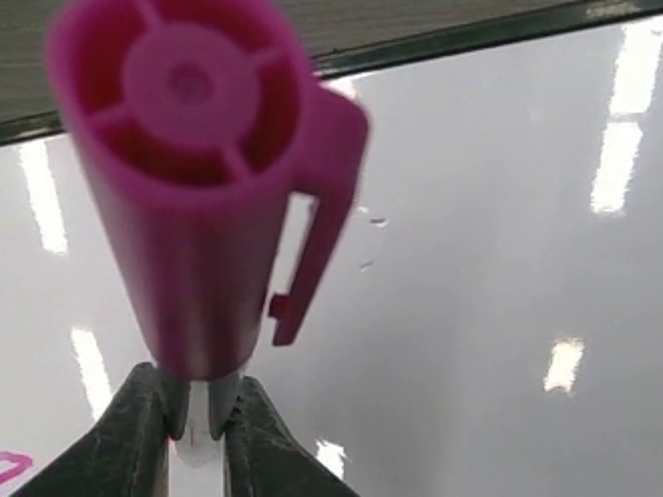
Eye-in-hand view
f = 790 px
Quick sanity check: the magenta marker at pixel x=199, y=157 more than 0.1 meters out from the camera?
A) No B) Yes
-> A
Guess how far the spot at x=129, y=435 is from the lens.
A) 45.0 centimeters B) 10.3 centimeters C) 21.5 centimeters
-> B
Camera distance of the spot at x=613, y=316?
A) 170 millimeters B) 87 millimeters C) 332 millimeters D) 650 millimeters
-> A
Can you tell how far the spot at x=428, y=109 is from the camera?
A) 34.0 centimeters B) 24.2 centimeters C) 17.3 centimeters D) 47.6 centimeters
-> C
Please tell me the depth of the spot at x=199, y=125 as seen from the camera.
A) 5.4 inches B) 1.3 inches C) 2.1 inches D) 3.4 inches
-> C
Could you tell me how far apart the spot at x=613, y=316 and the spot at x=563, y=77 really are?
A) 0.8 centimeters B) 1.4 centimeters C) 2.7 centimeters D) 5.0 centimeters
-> D
